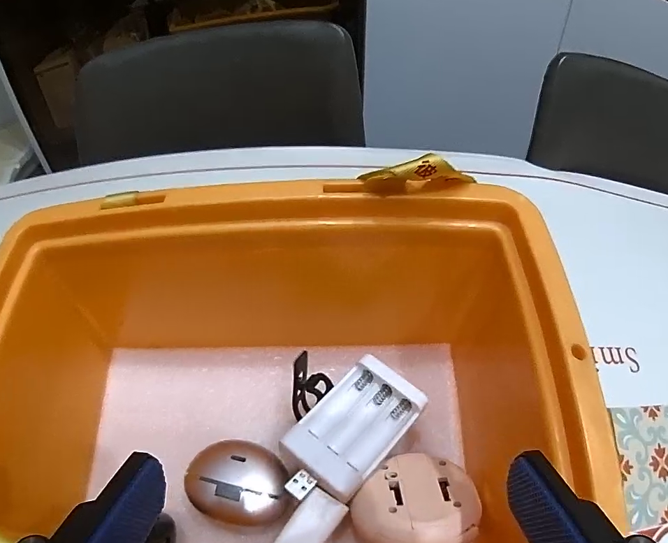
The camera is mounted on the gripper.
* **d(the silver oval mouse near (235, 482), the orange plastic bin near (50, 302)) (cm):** 15.7
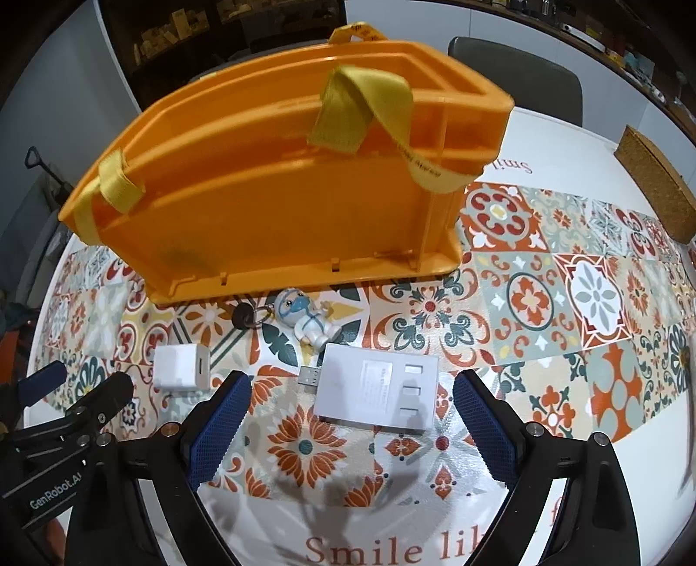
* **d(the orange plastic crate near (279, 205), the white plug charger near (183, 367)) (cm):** 13.8
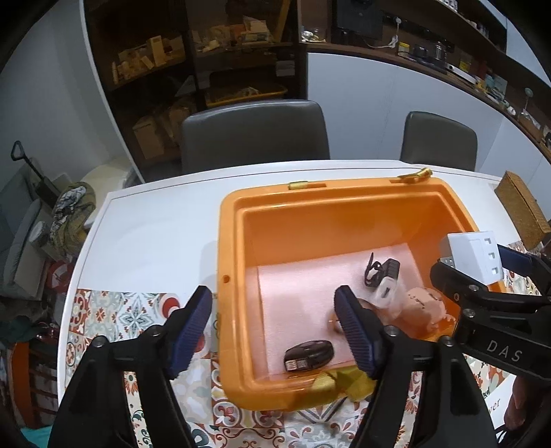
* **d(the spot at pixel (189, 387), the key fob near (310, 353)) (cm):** 17.5
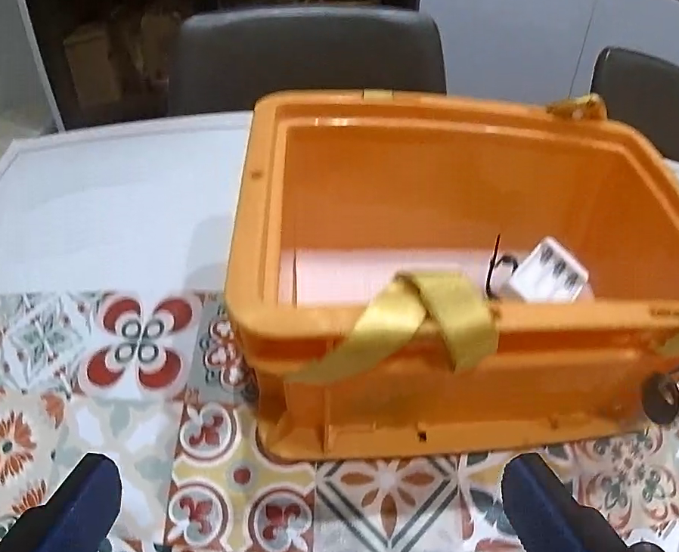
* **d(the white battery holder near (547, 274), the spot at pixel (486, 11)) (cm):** 74.1
